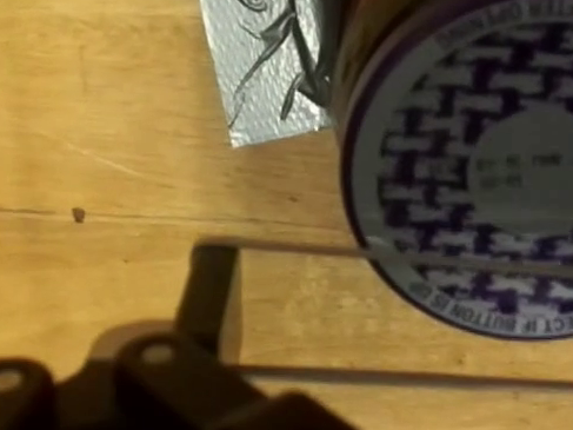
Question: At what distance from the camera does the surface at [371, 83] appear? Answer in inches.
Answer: ~5.4 in

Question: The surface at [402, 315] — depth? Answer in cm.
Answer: ~32.0 cm

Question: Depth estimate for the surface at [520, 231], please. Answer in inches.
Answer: ~5.7 in

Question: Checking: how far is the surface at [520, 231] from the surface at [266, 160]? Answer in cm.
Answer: ~15.8 cm

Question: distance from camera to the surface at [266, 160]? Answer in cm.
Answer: ~29.5 cm

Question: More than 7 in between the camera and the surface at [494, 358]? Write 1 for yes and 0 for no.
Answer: 1

